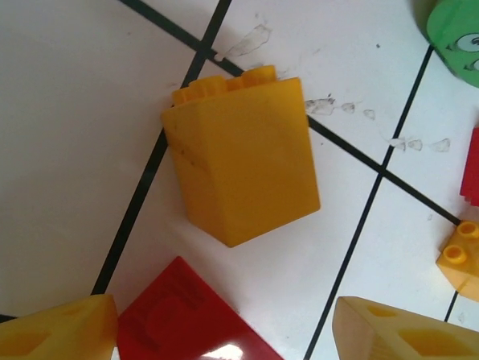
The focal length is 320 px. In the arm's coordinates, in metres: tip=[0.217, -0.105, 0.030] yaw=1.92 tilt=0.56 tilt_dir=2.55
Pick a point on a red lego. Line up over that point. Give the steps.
Red lego: pixel (194, 335)
Spot straight below the gripper: (221, 307)
Error right in the picture ≈ -0.009 m
Error up in the picture ≈ -0.006 m
Picture right, in the arm's axes = (cos(yaw), sin(yaw)) = (cos(1.92), sin(1.92)) = (-0.342, 0.940)
Picture up, in the arm's axes = (-sin(yaw), cos(yaw)) = (-0.940, -0.342)
Move = error right · picture right + error up · picture up = -0.009 · (-0.342, 0.940) + (-0.006) · (-0.940, -0.342) = (0.009, -0.006) m
New position = tip + move = (0.217, -0.105) + (0.009, -0.006) = (0.226, -0.111) m
Distance to move = √(0.009² + (-0.006)²) = 0.011 m
Lined up before the move (within 0.02 m)? 0.011 < 0.02, so yes
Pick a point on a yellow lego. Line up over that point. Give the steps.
Yellow lego: pixel (243, 157)
Spot straight below the gripper: (221, 307)
Error right in the picture ≈ 0.002 m
Error up in the picture ≈ 0.045 m
Picture right, in the arm's axes = (cos(yaw), sin(yaw)) = (cos(1.92), sin(1.92)) = (-0.342, 0.940)
Picture up, in the arm's axes = (-sin(yaw), cos(yaw)) = (-0.940, -0.342)
Move = error right · picture right + error up · picture up = 0.002 · (-0.342, 0.940) + 0.045 · (-0.940, -0.342) = (-0.043, -0.014) m
New position = tip + move = (0.217, -0.105) + (-0.043, -0.014) = (0.174, -0.119) m
Distance to move = √((-0.043)² + (-0.014)²) = 0.045 m
Lined up before the move (within 0.02 m)? 0.045 ≥ 0.02, so no
